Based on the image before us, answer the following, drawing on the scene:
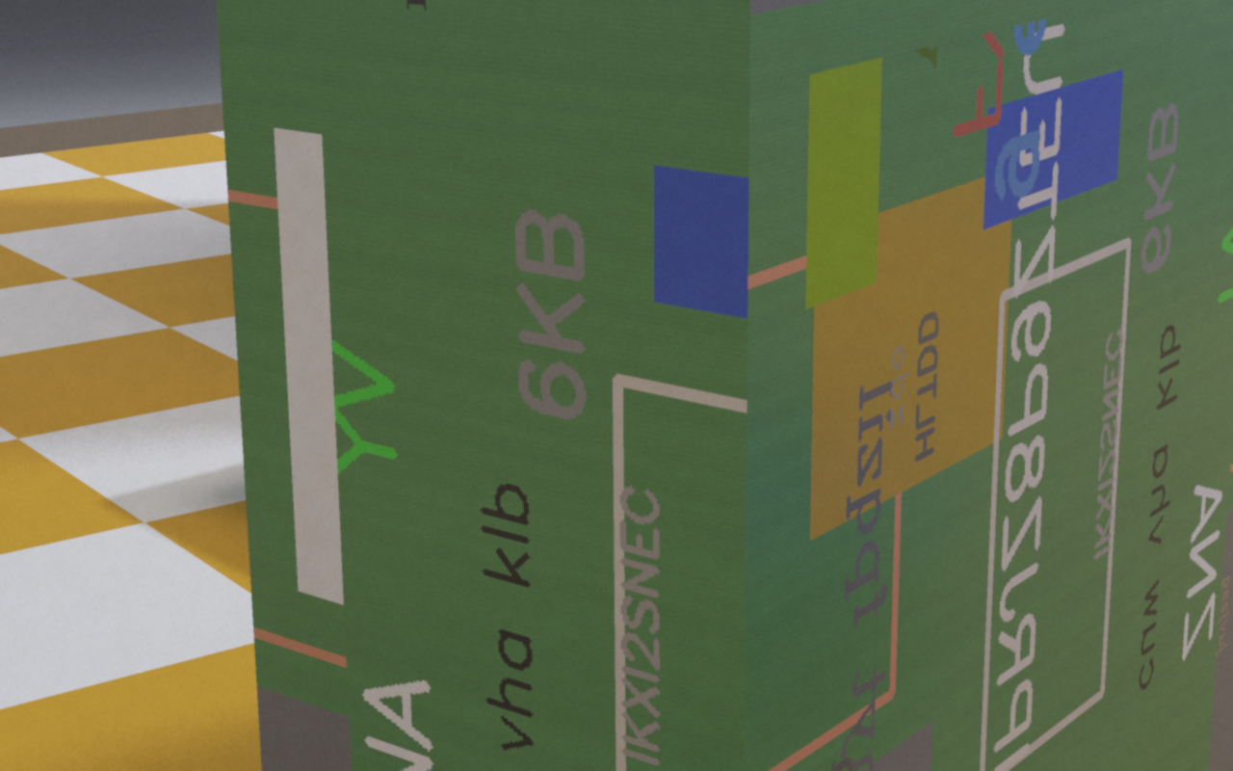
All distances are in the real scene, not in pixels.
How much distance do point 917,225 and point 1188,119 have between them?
5.8 centimetres

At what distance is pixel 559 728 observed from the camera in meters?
0.200

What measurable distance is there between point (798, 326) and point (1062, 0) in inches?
2.00

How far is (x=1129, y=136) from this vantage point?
0.753 feet

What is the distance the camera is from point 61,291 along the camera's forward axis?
547 millimetres

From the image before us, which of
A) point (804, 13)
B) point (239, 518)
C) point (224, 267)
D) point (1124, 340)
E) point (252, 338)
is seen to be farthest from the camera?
point (224, 267)

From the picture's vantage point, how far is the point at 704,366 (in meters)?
0.181

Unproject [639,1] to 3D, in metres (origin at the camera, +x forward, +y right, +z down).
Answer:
(0.176, 0.002, -0.030)

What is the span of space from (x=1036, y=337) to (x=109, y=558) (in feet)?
0.658

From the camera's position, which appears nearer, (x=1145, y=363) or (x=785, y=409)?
(x=785, y=409)

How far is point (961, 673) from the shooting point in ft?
0.718

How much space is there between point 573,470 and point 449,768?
3.6 cm

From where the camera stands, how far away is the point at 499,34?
7.31 inches

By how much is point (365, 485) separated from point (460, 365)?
0.060 feet

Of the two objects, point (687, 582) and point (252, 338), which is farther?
point (252, 338)

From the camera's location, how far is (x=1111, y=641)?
248mm

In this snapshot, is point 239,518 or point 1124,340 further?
point 239,518

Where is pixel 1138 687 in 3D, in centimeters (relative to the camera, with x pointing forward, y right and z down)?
(25.7, 6.0, 3.5)

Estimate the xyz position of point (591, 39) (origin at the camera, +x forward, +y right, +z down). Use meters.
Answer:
(0.180, -0.002, -0.028)

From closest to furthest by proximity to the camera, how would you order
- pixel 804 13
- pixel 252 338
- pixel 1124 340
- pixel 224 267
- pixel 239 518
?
1. pixel 804 13
2. pixel 252 338
3. pixel 1124 340
4. pixel 239 518
5. pixel 224 267

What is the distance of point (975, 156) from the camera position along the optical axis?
0.667 feet

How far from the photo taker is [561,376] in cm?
19.0

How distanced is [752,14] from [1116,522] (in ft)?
0.315
